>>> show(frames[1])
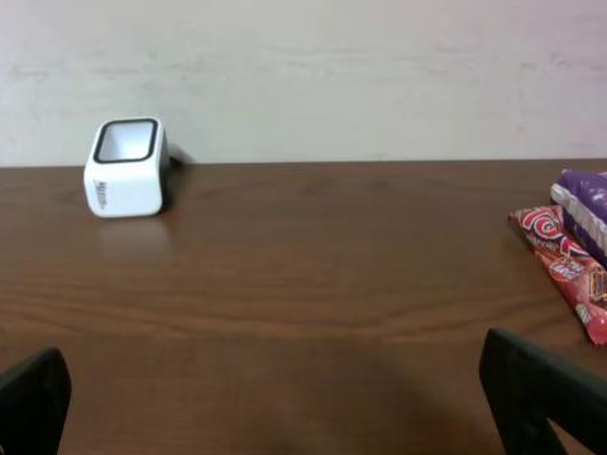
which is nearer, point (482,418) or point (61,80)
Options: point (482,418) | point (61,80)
point (482,418)
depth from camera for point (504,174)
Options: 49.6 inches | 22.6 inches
22.6 inches
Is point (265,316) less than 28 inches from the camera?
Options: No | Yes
Yes
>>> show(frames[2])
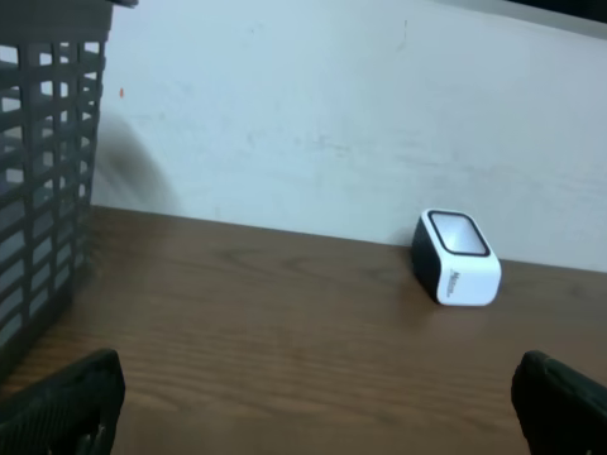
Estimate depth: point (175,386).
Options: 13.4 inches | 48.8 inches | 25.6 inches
13.4 inches
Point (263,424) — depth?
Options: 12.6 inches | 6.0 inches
12.6 inches
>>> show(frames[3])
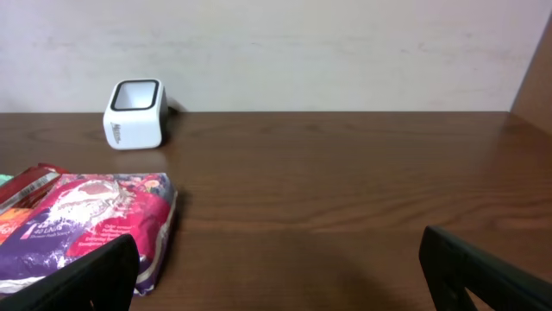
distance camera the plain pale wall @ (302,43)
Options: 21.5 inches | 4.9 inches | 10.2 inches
21.5 inches
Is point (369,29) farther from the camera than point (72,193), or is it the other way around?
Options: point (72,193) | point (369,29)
point (369,29)
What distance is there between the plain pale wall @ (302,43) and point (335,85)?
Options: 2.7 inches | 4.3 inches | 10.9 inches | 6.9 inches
4.3 inches
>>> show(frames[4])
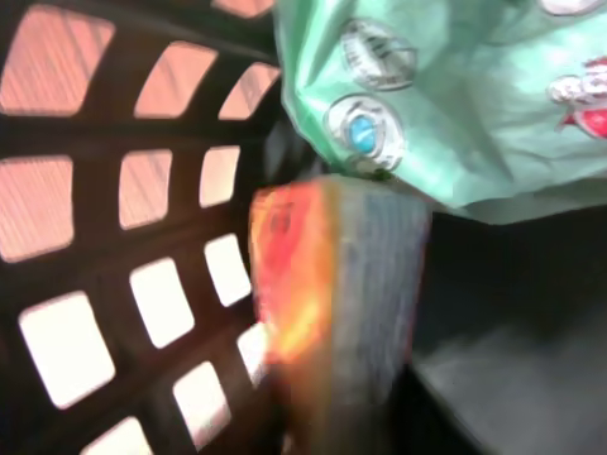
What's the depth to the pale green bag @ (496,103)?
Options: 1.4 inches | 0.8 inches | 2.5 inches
2.5 inches
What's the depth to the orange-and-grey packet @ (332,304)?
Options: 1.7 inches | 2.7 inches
2.7 inches
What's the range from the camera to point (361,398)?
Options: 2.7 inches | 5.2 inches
2.7 inches
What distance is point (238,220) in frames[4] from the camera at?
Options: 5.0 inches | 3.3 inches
5.0 inches
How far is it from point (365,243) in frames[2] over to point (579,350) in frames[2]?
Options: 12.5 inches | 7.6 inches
12.5 inches
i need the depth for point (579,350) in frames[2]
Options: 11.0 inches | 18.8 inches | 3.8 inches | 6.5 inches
18.8 inches
